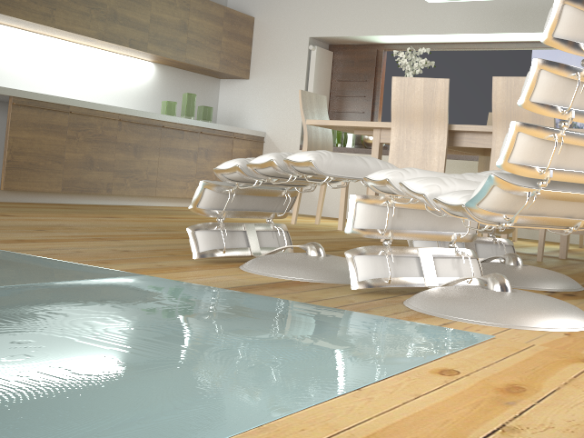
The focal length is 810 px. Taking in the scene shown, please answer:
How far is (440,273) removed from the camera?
260cm

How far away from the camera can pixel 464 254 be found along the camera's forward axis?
105 inches

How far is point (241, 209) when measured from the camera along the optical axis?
3.10 metres

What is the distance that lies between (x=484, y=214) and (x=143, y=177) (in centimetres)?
517

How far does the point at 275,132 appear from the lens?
8.24 metres

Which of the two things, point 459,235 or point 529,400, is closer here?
point 529,400

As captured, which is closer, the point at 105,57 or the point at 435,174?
the point at 435,174

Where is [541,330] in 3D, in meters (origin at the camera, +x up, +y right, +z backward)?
(-0.28, 0.64, -2.04)

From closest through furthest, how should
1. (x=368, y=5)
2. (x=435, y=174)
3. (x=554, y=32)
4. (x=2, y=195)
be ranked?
(x=554, y=32) → (x=435, y=174) → (x=2, y=195) → (x=368, y=5)

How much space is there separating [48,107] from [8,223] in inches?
86.8

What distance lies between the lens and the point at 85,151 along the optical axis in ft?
20.8

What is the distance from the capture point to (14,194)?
5914 millimetres

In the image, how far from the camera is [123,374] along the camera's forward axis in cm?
130

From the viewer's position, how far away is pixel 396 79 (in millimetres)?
4854

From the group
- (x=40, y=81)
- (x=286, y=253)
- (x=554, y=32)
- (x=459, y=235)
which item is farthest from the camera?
(x=40, y=81)

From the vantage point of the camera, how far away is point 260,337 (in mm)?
1679

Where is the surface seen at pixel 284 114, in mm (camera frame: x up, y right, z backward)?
(1062, -74, -8181)

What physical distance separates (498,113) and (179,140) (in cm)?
348

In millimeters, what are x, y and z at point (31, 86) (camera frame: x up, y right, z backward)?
(1078, -2117, -6609)

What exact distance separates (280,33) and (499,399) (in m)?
7.25

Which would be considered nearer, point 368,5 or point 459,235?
point 459,235

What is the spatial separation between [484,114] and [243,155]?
2397 mm

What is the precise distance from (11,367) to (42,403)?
201 millimetres
